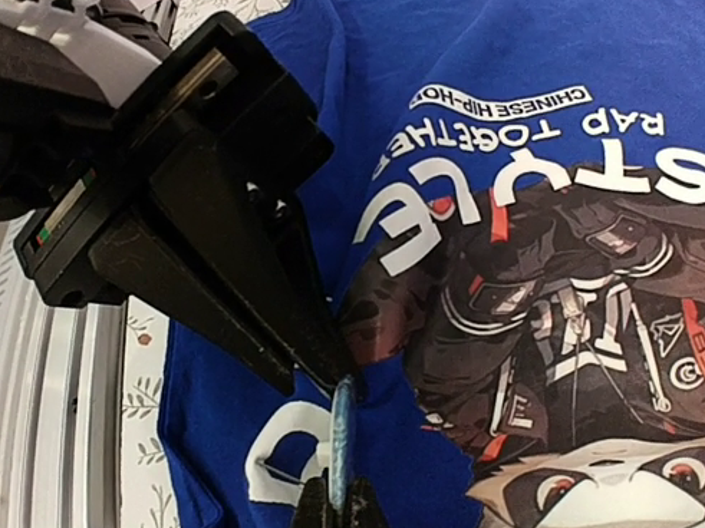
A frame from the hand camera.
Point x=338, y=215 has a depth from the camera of 20.6 centimetres.
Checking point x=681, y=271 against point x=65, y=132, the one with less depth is point x=65, y=132.
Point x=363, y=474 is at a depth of 14.1 centimetres.
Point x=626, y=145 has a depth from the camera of 17.6 centimetres.
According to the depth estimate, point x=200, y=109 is 12.8 centimetres from the camera.
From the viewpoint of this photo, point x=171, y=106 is 12.3 centimetres away.
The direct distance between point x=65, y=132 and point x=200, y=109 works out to 4.9 centimetres.
